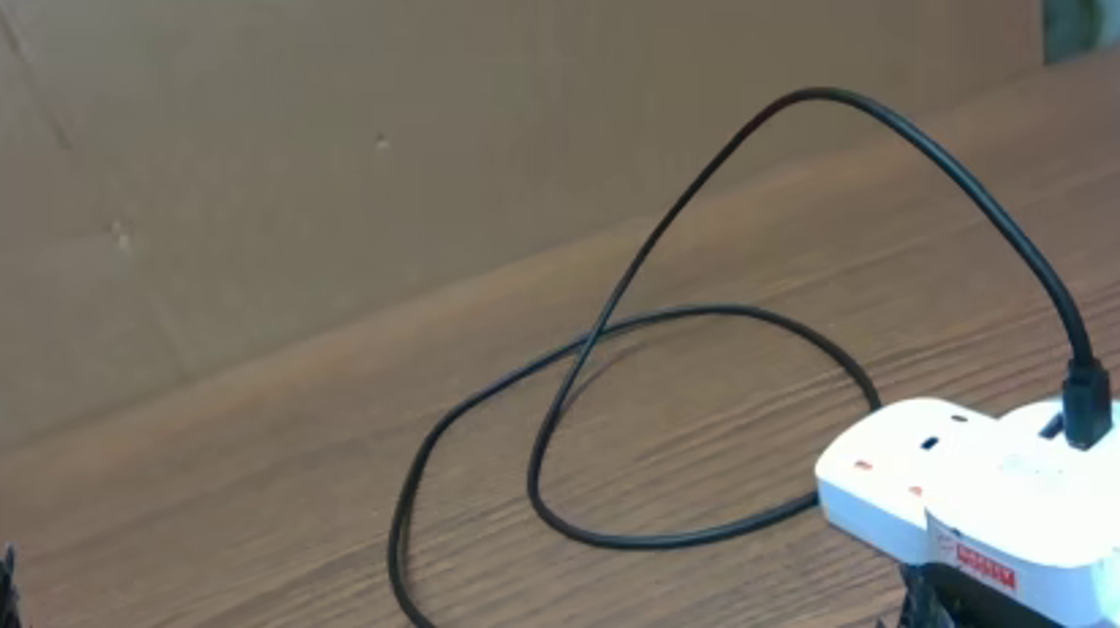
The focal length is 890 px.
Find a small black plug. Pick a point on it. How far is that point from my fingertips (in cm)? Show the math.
Where the fingertips would meet: at (472, 611), depth ≈ 9.5 cm
Small black plug: at (1088, 425), depth ≈ 24.3 cm
Ahead = object depth - fingertip depth = 24.3 - 9.5 = 14.8 cm
Right of the fingertips ≈ 17.0 cm
Down from the fingertips ≈ 0.3 cm
Total distance = sqrt(ahead^2 + right^2 + down^2) = sqrt(14.8^2 + 17.0^2 + 0.3^2) = 22.5 cm
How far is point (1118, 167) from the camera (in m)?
0.477
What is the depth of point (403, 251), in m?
0.633
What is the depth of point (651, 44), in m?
0.602
